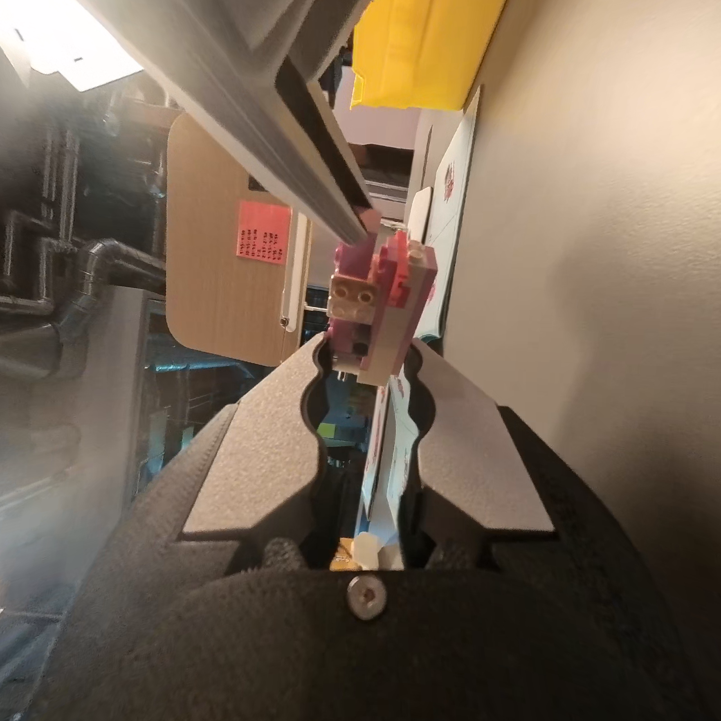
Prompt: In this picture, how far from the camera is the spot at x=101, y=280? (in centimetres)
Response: 259.6

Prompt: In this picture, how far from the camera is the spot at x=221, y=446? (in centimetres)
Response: 8.1

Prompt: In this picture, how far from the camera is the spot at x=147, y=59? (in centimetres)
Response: 6.0

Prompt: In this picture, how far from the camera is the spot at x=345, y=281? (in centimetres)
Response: 10.5

